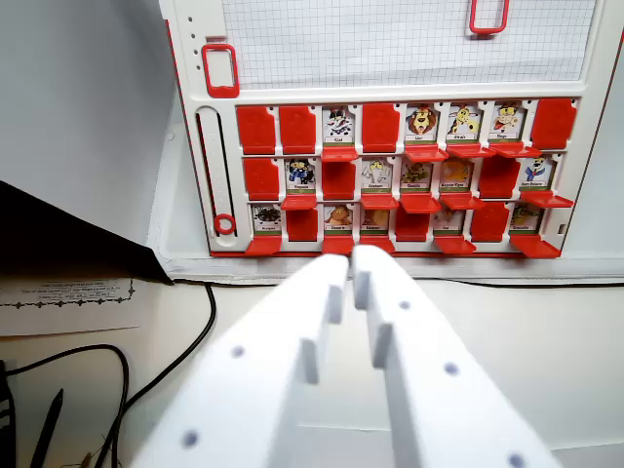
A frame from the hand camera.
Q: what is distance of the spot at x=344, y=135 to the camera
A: 264 millimetres.
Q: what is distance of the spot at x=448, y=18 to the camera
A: 226 millimetres.
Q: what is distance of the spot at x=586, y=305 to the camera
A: 297 millimetres.
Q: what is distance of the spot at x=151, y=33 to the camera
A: 335 millimetres.
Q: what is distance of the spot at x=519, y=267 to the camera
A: 300 millimetres.
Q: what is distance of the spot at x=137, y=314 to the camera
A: 311 millimetres.
